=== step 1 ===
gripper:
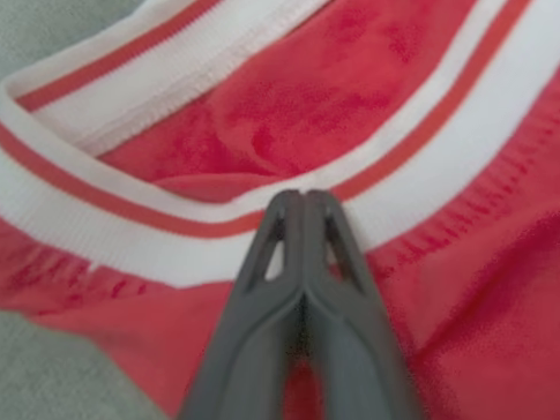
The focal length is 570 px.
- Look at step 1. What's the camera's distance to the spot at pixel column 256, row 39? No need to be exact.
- About 15 cm
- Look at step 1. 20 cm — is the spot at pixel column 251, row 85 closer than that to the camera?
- Yes
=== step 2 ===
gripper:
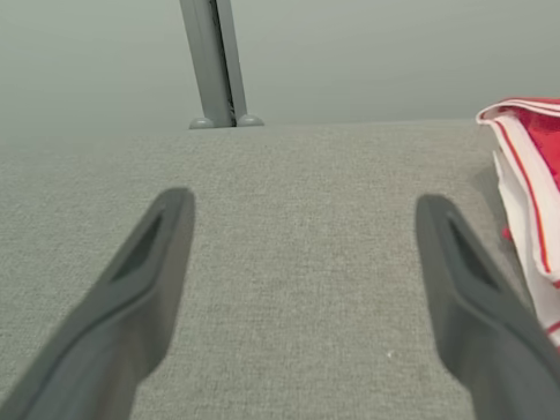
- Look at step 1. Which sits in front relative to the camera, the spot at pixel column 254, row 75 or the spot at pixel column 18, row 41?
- The spot at pixel column 254, row 75
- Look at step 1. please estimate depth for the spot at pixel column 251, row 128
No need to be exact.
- About 14 cm
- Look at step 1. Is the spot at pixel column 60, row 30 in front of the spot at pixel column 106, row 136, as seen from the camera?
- No
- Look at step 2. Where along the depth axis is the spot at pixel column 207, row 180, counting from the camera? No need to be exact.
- About 42 cm
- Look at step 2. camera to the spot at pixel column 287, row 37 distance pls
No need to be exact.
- About 73 cm
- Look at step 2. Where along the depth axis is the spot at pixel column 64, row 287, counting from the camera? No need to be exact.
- About 33 cm
